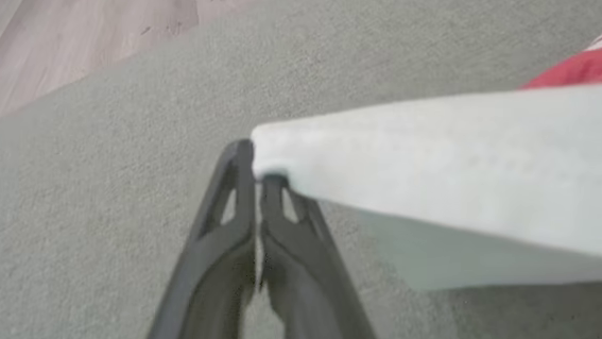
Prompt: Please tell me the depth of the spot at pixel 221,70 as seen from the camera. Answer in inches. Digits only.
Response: 11.6

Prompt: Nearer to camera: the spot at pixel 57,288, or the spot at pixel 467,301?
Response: spot at pixel 467,301

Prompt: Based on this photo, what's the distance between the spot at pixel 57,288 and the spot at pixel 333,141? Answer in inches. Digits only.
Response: 6.7

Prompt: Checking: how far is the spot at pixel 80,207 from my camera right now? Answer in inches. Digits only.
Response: 9.8

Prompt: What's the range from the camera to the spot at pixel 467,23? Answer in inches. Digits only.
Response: 9.5

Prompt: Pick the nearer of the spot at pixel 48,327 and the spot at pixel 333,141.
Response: spot at pixel 333,141

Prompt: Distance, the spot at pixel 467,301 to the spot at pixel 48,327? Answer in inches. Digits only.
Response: 6.1

